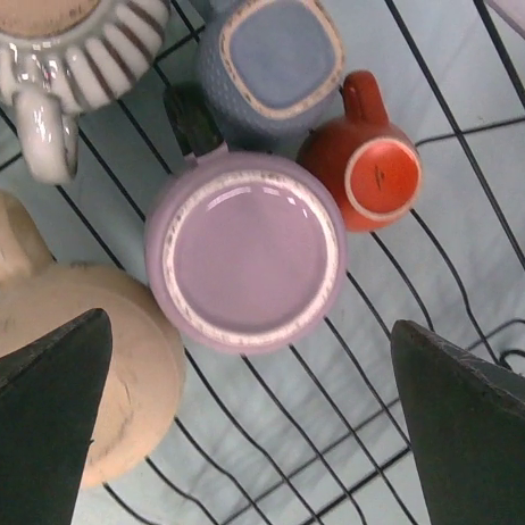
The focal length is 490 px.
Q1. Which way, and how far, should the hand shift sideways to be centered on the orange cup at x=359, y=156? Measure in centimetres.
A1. right: 5.0 cm

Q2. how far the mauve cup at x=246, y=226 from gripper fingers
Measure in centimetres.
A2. 5.7 cm

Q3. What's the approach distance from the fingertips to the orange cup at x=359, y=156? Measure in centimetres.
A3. 10.1 cm

